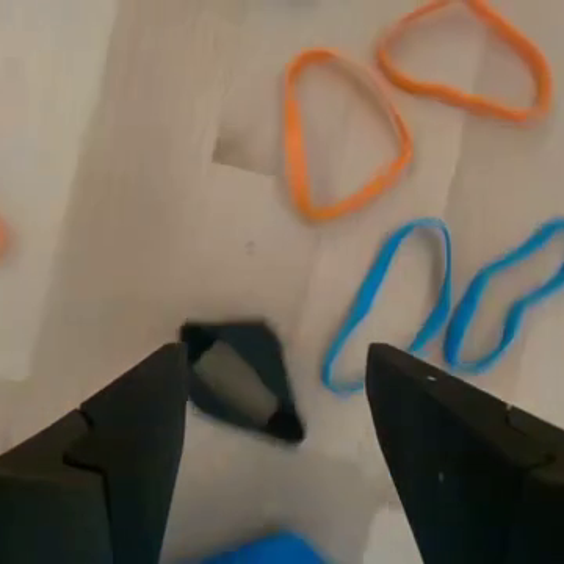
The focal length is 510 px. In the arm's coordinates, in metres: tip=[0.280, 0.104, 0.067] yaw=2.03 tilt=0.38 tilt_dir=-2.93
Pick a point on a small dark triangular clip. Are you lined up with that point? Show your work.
Small dark triangular clip: pixel (238, 381)
Spot straight below the gripper: (242, 330)
Gap right in the picture ~ -0.001 m
Gap up in the picture ~ -0.020 m
Picture right, in the arm's axes = (cos(yaw), sin(yaw)) = (cos(2.03), sin(2.03)) = (-0.443, 0.896)
Picture up, in the arm's axes = (-sin(yaw), cos(yaw)) = (-0.896, -0.443)
Move = gap right * picture right + gap up * picture up = -0.001 * (-0.443, 0.896) + (-0.020) * (-0.896, -0.443) = (0.018, 0.008) m
New position = tip + move = (0.280, 0.104) + (0.018, 0.008) = (0.298, 0.112) m
Distance to move = sqrt(0.018**2 + 0.008**2) = 0.01970 m
Lined up (within 0.02 m)? 0.01970 < 0.02, so yes
